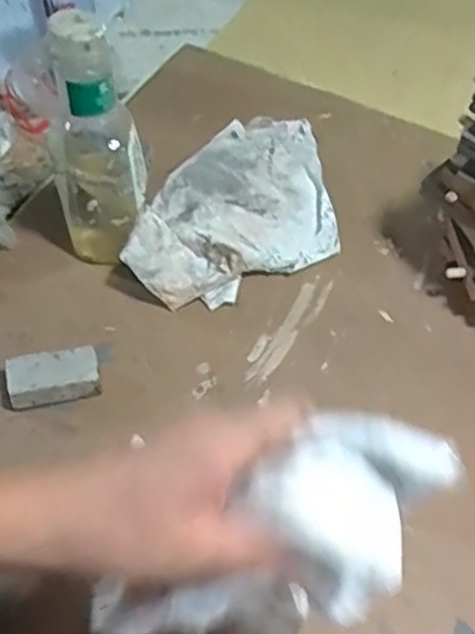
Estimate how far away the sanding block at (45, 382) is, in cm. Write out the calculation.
Opposite edges: (5, 386), (99, 369)
True size ~ 7.4 cm
Apparent size = sqrt((99 - 5)**2 + (386 - 369)**2) = 96 px
Focal length ~ 700 px
Depth = focal length * true size / apparent size = 700 * 7.4 / 96 = 54.0 cm
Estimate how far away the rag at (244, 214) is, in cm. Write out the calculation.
Opposite edges: (121, 262), (322, 167)
True size ~ 20.7 cm
Apparent size = sqrt((322 - 121)**2 + (262 - 167)**2) = 222 px
Depth = focal length * true size / apparent size = 700 * 20.7 / 222 = 65.3 cm
